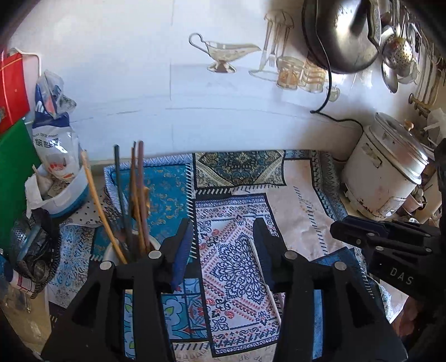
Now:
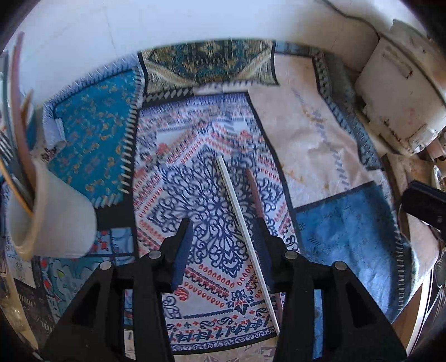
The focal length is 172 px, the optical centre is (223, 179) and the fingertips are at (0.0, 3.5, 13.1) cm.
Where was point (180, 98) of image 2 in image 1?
[223, 196]
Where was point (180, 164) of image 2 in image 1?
[228, 243]
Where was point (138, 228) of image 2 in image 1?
[204, 278]
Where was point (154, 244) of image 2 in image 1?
[214, 287]
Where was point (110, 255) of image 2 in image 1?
[182, 294]
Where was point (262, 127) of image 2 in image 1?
[274, 220]
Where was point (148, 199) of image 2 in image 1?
[209, 262]
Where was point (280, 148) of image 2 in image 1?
[285, 233]
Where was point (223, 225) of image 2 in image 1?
[254, 277]
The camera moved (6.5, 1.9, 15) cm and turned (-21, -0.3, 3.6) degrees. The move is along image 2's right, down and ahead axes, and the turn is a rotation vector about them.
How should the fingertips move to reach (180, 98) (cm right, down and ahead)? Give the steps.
In image 1: (223, 196)
Lens distortion: too large to triangulate
Depth by eye ~ 24.0 cm
Right of the camera ~ -6.7 cm
Down from the camera ~ -12.7 cm
From the fingertips = (right, down, depth) - fingertips = (-6.7, -12.7, 24.0) - (0.0, 3.5, 13.1) = (-6.7, -16.2, 10.9) cm
Between the fingers? no
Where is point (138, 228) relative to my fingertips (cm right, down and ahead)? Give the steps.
In image 1: (204, 278)
Lens distortion: too large to triangulate
Depth by eye ~ 16.1 cm
Right of the camera ~ -9.0 cm
Down from the camera ~ 5.2 cm
From the fingertips = (right, down, depth) - fingertips = (-9.0, 5.2, 16.1) - (0.0, 3.5, 13.1) = (-9.0, 1.7, 3.0) cm
Between the fingers? no
